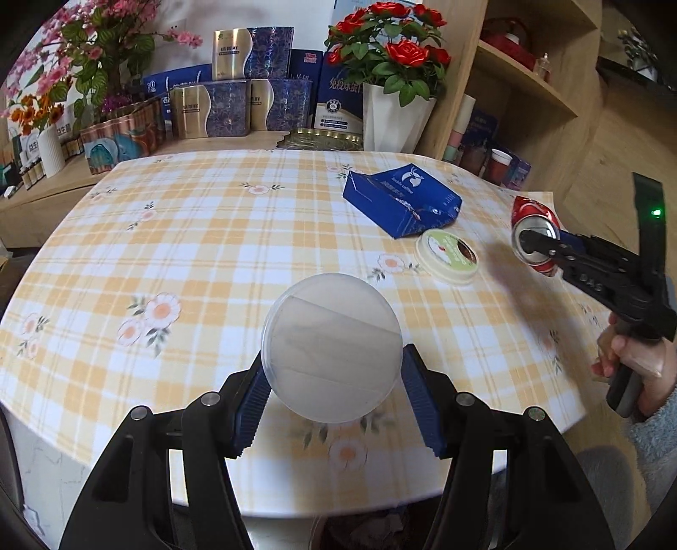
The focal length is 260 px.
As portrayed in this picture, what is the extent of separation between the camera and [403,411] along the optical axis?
0.175m

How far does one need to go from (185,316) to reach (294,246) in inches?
5.33

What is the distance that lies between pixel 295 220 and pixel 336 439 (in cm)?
24.5

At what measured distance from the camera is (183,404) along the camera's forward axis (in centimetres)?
14.9

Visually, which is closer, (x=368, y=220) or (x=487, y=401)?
(x=487, y=401)

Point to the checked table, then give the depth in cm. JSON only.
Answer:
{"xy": [191, 237], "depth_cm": 26.4}

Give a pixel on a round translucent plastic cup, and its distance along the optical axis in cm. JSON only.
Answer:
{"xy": [332, 347], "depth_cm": 9.8}

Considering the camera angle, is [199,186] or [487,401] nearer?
[487,401]

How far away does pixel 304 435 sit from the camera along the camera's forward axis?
154mm

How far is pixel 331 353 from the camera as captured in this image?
0.318 feet

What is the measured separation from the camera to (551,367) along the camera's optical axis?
0.215 m

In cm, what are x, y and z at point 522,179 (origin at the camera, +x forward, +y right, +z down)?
(65.5, 61.9, -33.9)

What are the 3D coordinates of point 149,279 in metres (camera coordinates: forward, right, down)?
(0.214, -0.190, -0.002)

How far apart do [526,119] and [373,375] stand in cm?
100.2

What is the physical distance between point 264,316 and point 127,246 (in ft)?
0.681

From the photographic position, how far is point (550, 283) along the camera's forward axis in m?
0.324

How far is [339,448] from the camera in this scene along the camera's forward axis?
0.151 meters

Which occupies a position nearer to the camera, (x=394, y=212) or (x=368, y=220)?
(x=394, y=212)

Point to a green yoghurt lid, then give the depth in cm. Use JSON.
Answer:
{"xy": [447, 256], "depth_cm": 28.0}

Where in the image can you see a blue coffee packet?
[402,203]

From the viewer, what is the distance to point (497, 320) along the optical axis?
0.251 metres
